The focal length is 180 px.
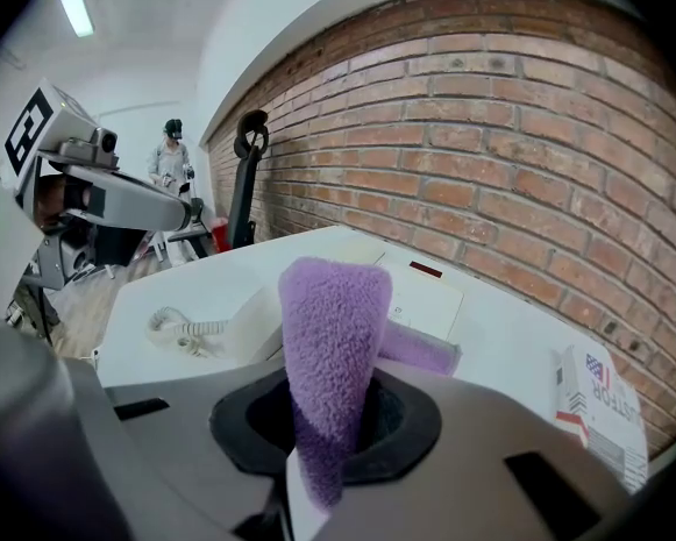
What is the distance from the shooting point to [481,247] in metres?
0.311

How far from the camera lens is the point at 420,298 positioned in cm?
16.3

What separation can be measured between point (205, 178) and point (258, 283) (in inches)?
115.60

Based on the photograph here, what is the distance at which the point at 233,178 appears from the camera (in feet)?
4.129

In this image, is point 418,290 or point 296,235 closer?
point 418,290

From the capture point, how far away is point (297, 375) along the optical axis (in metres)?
0.060

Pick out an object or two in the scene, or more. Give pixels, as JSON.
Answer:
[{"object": "coiled cord", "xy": [184, 325]}]

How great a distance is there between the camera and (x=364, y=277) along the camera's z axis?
63mm

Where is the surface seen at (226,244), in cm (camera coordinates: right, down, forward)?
(-97.1, -22.1, 135.4)

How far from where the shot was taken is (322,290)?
6.1cm

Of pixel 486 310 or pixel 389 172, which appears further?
pixel 389 172

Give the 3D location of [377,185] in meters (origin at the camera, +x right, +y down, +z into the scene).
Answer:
(0.107, -0.226, 0.436)

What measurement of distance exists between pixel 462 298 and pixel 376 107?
487 millimetres

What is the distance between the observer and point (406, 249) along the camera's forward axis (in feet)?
1.441

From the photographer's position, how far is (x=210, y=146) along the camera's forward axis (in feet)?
5.592

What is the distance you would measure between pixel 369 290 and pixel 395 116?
481 mm

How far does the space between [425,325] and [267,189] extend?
99.8 cm

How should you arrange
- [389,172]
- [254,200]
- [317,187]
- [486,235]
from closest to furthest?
[486,235] < [389,172] < [317,187] < [254,200]
